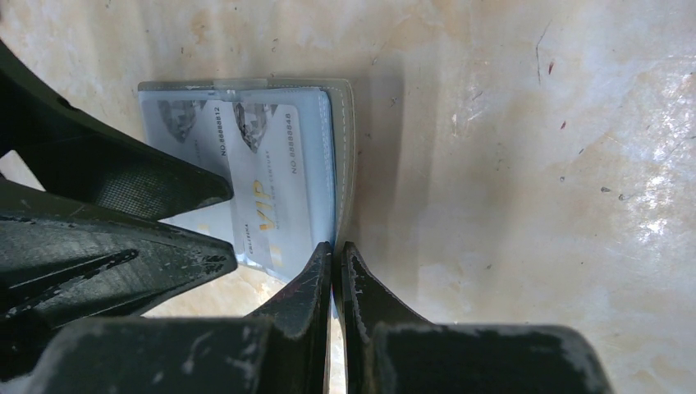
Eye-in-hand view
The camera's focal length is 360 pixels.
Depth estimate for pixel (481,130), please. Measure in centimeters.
12.7 centimetres
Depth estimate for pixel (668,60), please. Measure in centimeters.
9.9 centimetres
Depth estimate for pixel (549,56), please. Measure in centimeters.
11.1 centimetres
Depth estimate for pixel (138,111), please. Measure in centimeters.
21.8 centimetres
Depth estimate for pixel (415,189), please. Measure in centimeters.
14.6 centimetres
